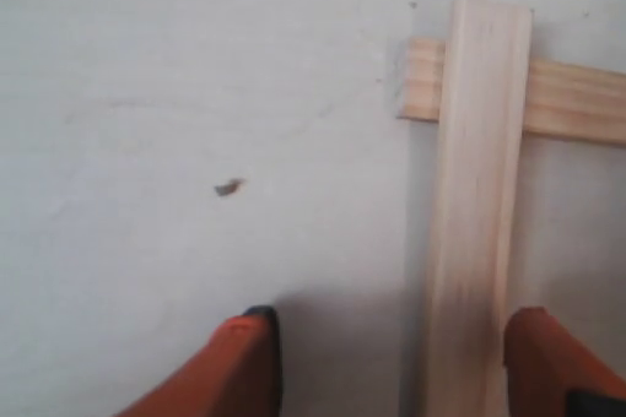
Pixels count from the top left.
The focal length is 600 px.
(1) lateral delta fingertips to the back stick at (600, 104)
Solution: I'd say 52 mm right.
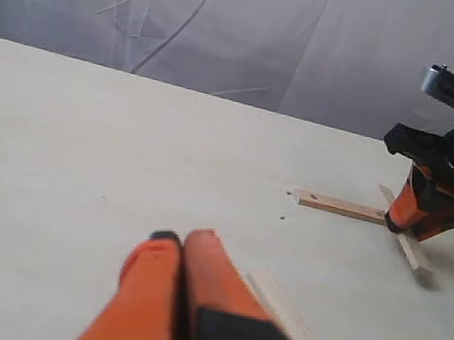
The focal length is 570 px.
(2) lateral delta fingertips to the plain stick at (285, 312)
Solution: I'd say 76 mm right.
